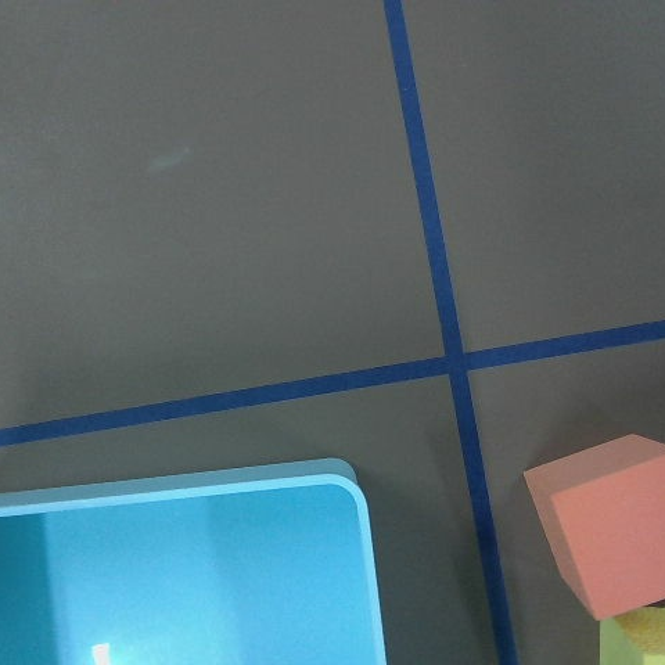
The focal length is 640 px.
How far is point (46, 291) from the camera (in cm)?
37.9
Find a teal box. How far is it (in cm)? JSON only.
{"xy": [236, 567], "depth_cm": 36.4}
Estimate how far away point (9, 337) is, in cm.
38.0
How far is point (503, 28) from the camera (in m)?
0.361
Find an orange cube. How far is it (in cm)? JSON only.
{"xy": [624, 520], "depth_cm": 29.3}
